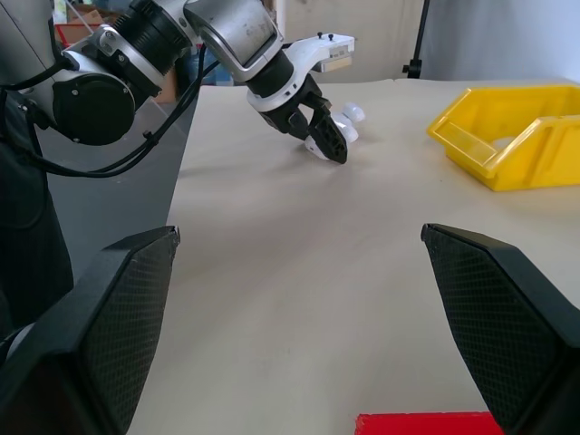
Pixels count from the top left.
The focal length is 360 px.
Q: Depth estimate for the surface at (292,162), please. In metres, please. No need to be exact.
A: 0.42
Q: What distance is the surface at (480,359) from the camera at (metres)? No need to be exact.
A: 0.07
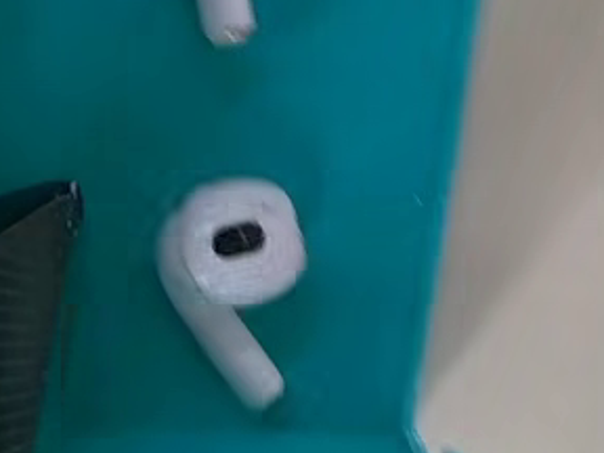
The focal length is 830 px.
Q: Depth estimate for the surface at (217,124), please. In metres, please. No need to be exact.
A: 0.12
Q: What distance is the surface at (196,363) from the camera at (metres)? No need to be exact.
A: 0.13
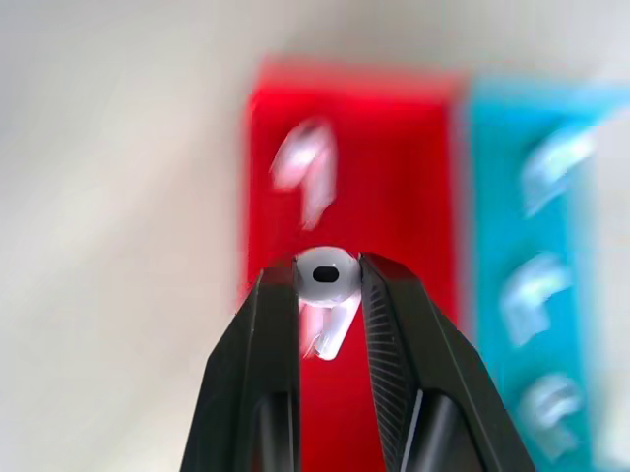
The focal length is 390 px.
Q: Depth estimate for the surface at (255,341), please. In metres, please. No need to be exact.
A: 0.06
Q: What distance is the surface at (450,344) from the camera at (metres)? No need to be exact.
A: 0.07
